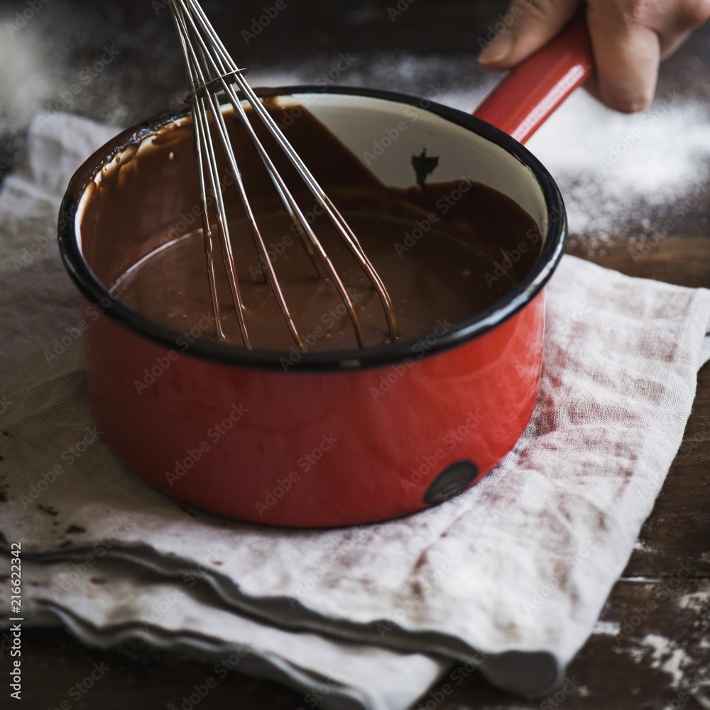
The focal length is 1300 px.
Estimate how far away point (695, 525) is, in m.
0.436
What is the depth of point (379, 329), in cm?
46.9
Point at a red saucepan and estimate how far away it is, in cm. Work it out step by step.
Location: (340, 395)
Opposite edges: (113, 445), (560, 204)
Size in pixels = sqrt((560 - 113)^2 + (445 - 204)^2) = 508 px
Actual size: about 16.5 cm
Depth = focal length * actual size / size in pixels = 1300 * 16.5 / 508 = 42.2 cm
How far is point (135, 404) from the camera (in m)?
0.423
